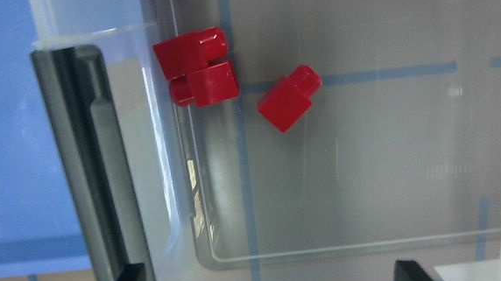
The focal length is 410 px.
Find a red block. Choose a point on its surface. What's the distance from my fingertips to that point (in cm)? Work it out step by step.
Where the fingertips would meet: at (267, 270), depth: about 16.0 cm
Red block: at (283, 105), depth: about 34.4 cm
Ahead = object depth - fingertip depth = 34.4 - 16.0 = 18.4 cm
Right of the fingertips: about 2.8 cm
Down from the fingertips: about -7.4 cm
Total distance = sqrt(ahead^2 + right^2 + down^2) = sqrt(18.4^2 + 2.8^2 + (-7.4)^2) = 20.0 cm
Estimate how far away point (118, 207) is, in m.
0.225
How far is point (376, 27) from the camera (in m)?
0.364
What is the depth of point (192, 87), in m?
0.339
